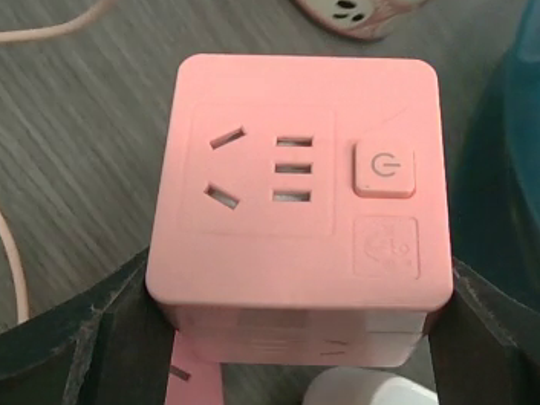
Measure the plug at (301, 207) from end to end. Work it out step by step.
True span: about 7.2 cm
Endpoints: (297, 362), (305, 57)
Span in pixels = sqrt((305 - 297)^2 + (362 - 57)^2) = 305 px
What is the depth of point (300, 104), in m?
0.13
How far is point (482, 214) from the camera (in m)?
0.29
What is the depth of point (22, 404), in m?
0.07
